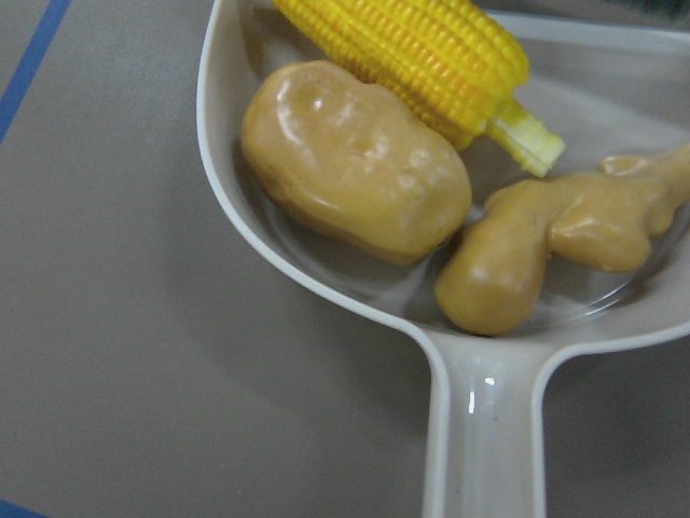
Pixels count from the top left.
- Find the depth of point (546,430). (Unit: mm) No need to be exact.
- 205 mm from the camera.
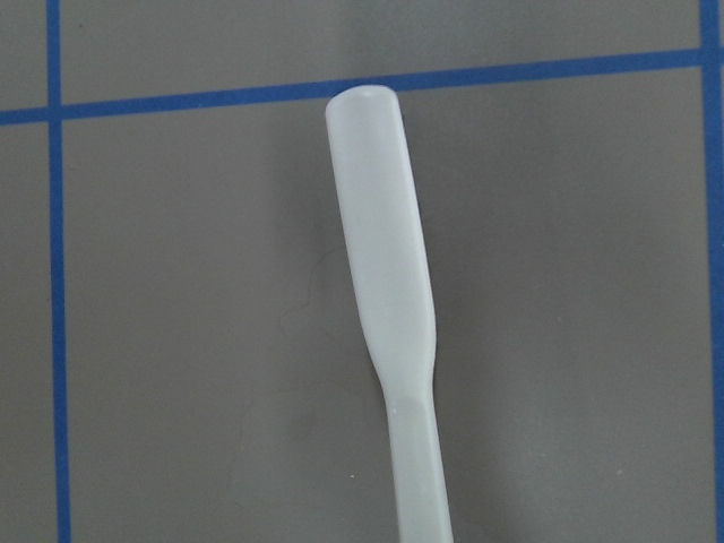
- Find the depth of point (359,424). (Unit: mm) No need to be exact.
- 315 mm from the camera.
